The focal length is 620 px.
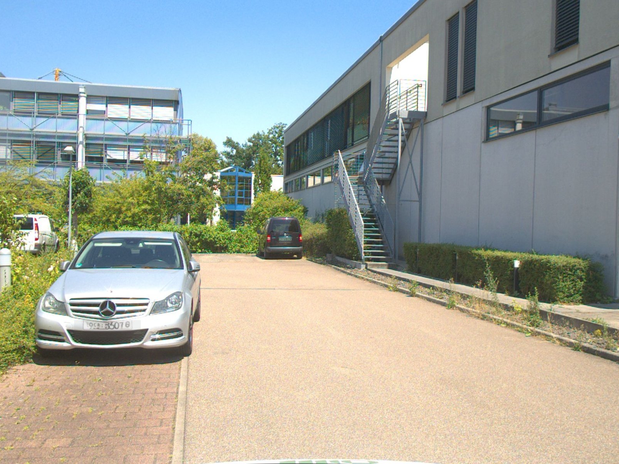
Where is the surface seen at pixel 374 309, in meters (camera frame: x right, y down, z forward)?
(1.27, 1.44, 12.23)

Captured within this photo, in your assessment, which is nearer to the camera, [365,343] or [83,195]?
[365,343]

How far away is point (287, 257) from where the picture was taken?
29.2m

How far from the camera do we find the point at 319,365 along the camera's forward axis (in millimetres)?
7196

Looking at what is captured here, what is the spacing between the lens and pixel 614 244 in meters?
12.3

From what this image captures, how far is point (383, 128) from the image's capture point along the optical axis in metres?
23.4

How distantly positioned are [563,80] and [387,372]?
9.95m

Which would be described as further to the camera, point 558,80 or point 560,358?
point 558,80

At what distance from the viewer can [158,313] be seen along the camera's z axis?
7128 millimetres

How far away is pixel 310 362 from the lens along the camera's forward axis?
23.7ft

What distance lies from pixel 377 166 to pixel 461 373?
1871cm

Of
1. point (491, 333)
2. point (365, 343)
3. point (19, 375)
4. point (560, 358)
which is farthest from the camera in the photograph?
point (491, 333)

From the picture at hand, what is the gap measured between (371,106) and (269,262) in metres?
8.63

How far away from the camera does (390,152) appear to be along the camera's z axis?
2467 centimetres

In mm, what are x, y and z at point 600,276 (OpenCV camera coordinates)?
(5539, 801, 12037)

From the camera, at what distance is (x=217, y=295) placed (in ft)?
46.5

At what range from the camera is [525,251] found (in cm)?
1458

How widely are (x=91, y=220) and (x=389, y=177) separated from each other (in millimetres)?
16206

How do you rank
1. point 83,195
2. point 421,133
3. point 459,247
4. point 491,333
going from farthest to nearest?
point 83,195 > point 421,133 > point 459,247 > point 491,333

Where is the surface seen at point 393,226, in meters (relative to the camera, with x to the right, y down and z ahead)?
(3.46, -0.23, 25.73)

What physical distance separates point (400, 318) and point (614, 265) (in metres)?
4.56

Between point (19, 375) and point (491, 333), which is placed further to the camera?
point (491, 333)

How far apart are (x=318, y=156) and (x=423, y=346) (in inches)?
1355
